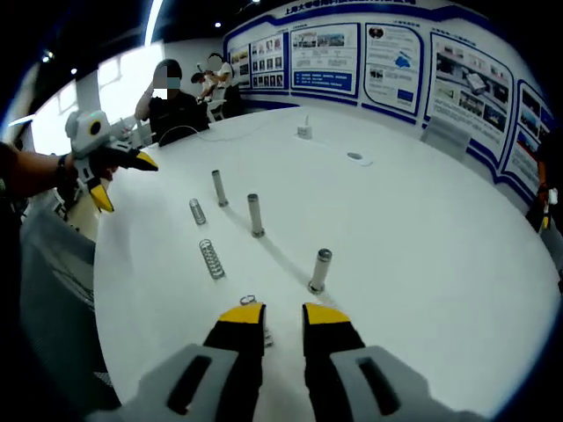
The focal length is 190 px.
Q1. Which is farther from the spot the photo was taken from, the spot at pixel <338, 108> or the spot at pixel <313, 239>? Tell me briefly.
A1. The spot at pixel <338, 108>, I'd say.

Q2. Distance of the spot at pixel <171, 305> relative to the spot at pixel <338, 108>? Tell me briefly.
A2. Best guess: 2.59m.

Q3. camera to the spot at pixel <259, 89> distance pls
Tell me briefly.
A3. Looks like 2.97m.

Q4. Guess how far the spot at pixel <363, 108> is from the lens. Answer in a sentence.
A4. It's about 1.80m away.

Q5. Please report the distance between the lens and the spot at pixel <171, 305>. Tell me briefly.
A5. Looks like 0.15m.

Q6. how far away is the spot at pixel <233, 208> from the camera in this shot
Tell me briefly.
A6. 0.27m from the camera.

